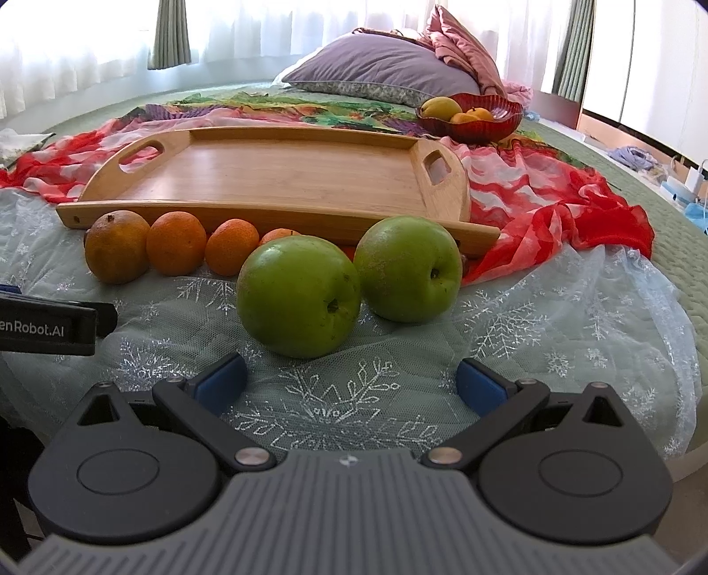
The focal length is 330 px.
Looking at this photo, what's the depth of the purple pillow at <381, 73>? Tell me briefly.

I'd estimate 0.875 meters.

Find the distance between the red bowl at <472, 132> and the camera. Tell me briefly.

Roughly 0.513 meters from the viewpoint.

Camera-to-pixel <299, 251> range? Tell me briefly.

Pixel <299, 251> sits about 0.131 meters away.

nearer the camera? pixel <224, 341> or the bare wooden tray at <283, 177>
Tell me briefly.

Should be pixel <224, 341>.

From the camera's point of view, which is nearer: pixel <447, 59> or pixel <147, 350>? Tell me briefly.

That would be pixel <147, 350>.

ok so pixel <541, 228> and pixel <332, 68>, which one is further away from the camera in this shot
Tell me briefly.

The farther one is pixel <332, 68>.

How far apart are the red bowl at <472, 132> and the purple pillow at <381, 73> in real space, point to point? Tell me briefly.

It comes to 0.541 meters.

